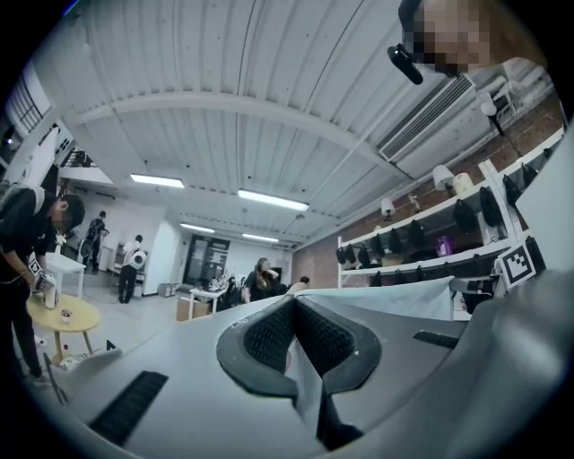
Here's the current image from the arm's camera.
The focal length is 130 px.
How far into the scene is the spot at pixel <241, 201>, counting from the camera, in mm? 2925 millimetres
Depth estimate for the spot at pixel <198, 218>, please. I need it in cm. 418.8 centimetres
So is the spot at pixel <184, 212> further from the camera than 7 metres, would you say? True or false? False
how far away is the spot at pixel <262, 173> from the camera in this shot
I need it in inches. 84.8 inches
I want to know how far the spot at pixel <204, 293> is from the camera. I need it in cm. 229.0 centimetres
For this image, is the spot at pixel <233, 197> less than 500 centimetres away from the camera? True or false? True
